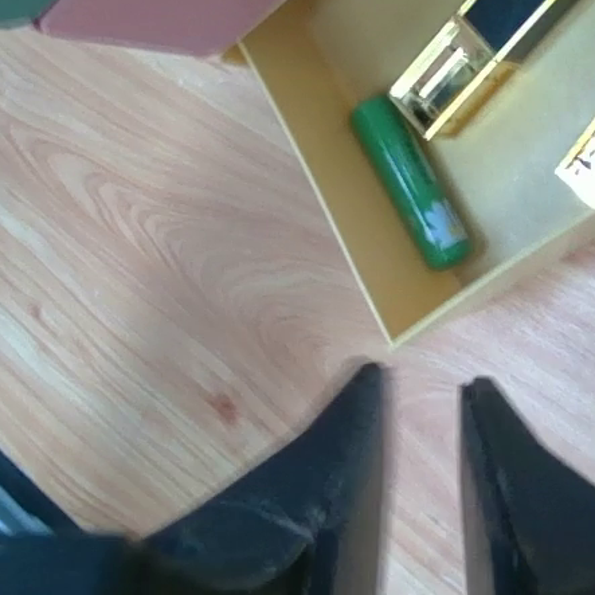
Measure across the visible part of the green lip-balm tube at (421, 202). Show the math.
Actual size ≈ 6.9 cm
Opposite edges: (366, 101), (456, 265)
Size in the image = √((456 − 366)² + (265 − 101)²) = 187 px
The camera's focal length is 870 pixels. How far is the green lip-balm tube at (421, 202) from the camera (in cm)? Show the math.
Depth = focal length × actual size ÷ size in the image = 870 × 6.9 ÷ 187 = 32.1 cm
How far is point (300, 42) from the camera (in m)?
0.334
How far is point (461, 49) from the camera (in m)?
0.307
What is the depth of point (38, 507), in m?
0.471
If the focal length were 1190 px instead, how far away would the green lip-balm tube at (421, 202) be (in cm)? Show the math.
Depth = focal length × actual size ÷ size in the image = 1190 × 6.9 ÷ 187 = 43.9 cm
